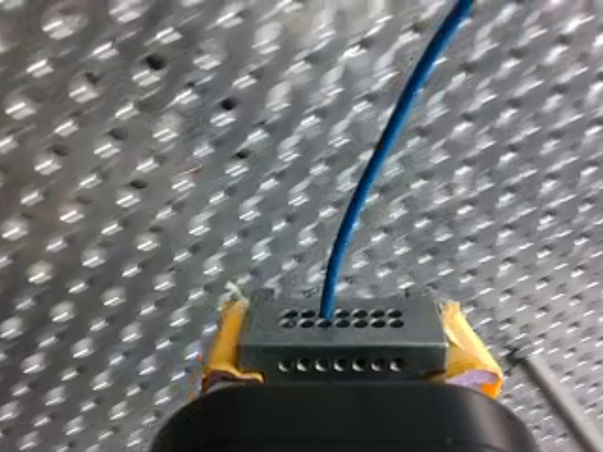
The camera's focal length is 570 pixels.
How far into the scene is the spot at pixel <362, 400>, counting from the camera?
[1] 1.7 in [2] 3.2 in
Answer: 2
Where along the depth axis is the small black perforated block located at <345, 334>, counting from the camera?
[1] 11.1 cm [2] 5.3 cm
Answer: 1
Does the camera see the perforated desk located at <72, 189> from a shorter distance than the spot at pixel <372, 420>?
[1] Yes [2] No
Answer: 2
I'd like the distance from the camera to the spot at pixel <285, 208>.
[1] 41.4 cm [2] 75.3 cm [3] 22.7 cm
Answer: 3
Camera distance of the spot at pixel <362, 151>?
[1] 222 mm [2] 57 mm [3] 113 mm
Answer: 1
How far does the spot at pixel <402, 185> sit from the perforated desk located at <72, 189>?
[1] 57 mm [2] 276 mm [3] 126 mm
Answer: 3
